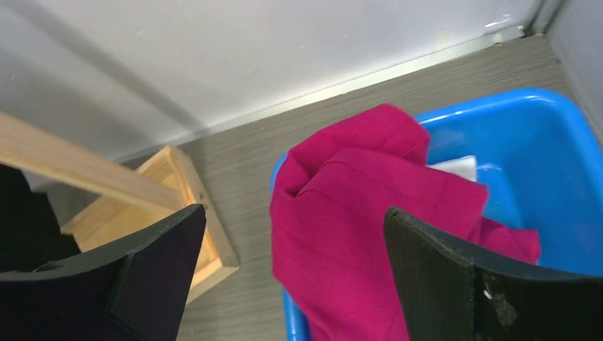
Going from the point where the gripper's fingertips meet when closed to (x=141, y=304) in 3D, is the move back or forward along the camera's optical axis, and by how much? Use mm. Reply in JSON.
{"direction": "back", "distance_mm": 58}

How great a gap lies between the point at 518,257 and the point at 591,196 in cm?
9.2

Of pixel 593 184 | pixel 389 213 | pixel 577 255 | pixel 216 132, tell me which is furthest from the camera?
pixel 216 132

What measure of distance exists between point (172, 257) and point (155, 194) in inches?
13.59

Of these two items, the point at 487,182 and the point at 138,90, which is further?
the point at 138,90

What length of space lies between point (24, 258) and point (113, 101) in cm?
25.6

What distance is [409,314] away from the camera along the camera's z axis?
0.116 metres

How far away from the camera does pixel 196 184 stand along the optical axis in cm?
51.8

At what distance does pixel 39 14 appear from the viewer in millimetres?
338

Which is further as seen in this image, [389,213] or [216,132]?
[216,132]

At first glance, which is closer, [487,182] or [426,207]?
[426,207]

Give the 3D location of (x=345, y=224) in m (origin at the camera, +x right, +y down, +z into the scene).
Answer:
(0.043, 0.045, 0.272)

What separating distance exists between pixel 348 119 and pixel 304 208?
0.125 m

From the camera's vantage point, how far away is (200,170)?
553mm

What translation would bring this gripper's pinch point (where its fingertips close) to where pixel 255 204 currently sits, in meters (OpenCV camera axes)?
(-0.065, 0.030, 0.348)

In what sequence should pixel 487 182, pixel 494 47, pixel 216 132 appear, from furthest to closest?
pixel 216 132, pixel 494 47, pixel 487 182

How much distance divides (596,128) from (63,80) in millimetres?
716

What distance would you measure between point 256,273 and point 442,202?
289mm

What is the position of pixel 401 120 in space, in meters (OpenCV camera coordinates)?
(0.109, -0.056, 0.321)

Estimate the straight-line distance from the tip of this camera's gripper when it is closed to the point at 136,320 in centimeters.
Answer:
7.9

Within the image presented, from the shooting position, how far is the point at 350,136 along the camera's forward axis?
1.082 ft

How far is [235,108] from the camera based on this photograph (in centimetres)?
54.8

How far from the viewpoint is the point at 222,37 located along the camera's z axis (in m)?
0.402

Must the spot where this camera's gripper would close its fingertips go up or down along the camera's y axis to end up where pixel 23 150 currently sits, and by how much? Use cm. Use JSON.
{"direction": "up", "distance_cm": 4.0}

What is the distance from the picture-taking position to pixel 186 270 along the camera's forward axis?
12.7 cm

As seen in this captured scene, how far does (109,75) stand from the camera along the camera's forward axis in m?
0.435

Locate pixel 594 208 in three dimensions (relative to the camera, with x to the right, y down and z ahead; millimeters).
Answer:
(255, 29, 262)
